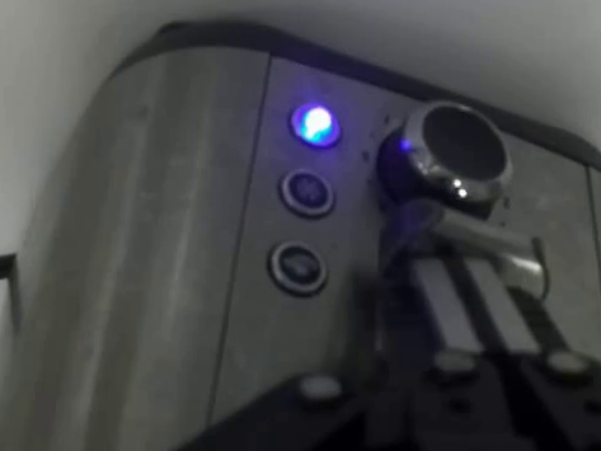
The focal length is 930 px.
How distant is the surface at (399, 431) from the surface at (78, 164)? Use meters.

Approx. 0.114 metres.

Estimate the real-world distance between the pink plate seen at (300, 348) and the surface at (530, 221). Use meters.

Not visible.

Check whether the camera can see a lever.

Yes.

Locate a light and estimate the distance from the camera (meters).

(318, 125), 0.202 metres

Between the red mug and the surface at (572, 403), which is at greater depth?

Not in view.

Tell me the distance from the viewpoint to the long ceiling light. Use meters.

Not in the image.

